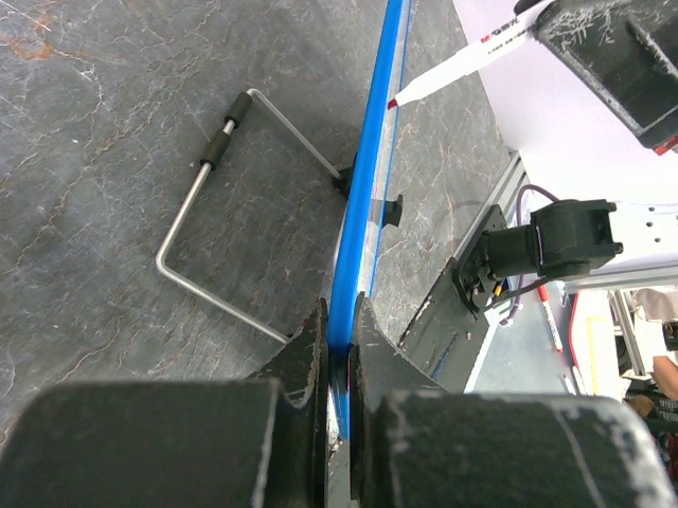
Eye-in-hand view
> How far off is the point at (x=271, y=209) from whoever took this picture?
Seen from the camera, the point at (x=271, y=209) lies at a depth of 30 cm.
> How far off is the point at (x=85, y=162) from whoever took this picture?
Seen from the camera, the point at (x=85, y=162) lies at a depth of 21 cm.
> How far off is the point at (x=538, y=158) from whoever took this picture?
Seen from the camera, the point at (x=538, y=158) lies at a depth of 76 cm.
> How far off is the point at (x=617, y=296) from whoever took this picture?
Seen from the camera, the point at (x=617, y=296) lies at a depth of 124 cm.
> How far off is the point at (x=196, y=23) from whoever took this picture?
Seen from the camera, the point at (x=196, y=23) lies at a depth of 27 cm.
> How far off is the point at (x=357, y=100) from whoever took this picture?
Seen from the camera, the point at (x=357, y=100) lies at a depth of 40 cm.
